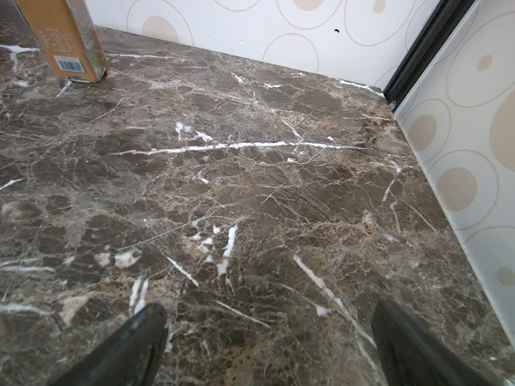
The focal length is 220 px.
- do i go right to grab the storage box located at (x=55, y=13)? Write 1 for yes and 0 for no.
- 0
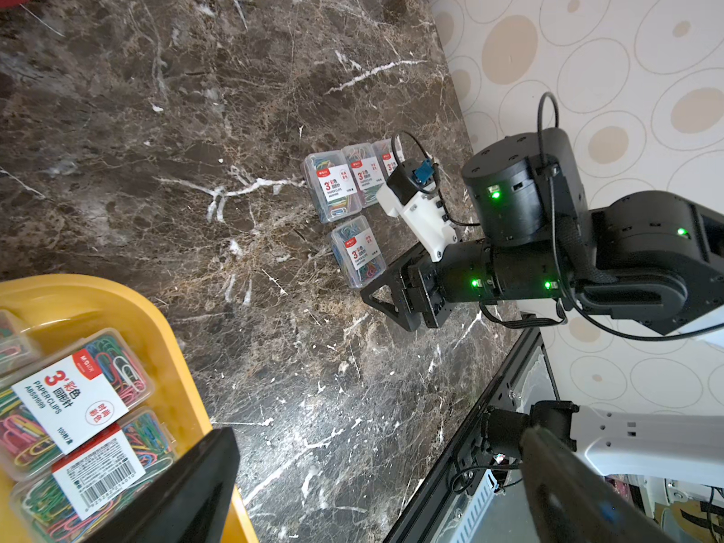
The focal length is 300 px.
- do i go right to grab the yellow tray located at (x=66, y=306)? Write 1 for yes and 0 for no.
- 0
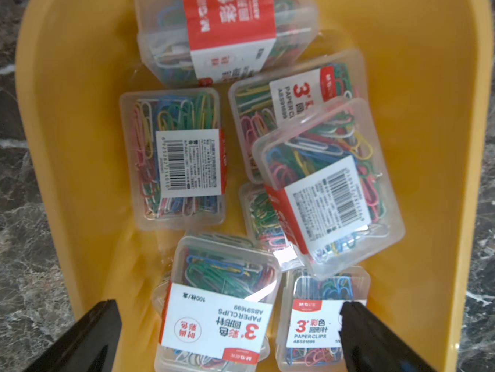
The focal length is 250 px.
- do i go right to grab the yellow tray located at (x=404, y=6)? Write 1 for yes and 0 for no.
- 1
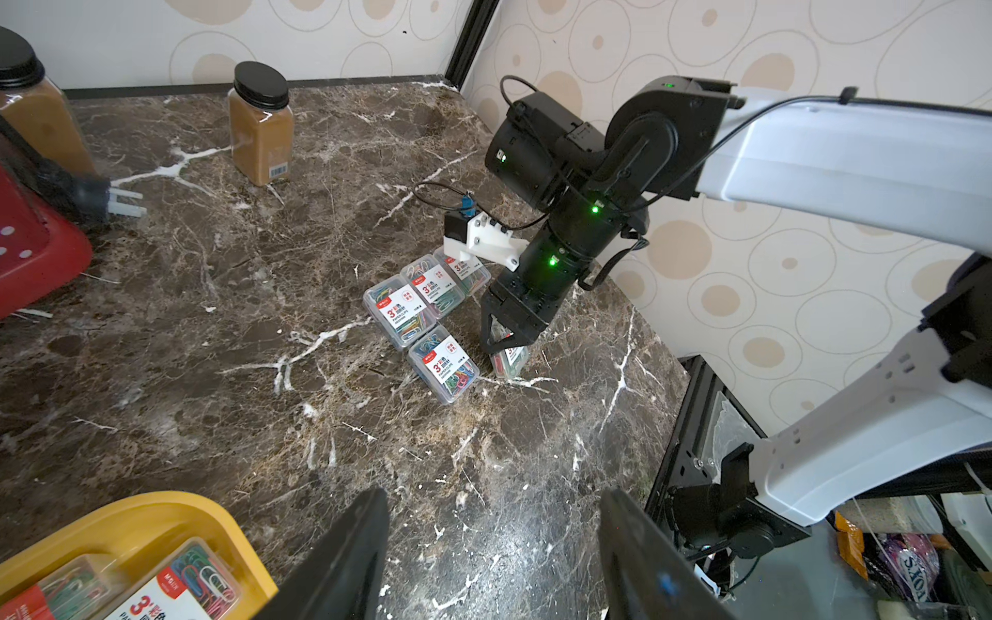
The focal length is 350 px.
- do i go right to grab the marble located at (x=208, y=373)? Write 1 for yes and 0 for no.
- 0
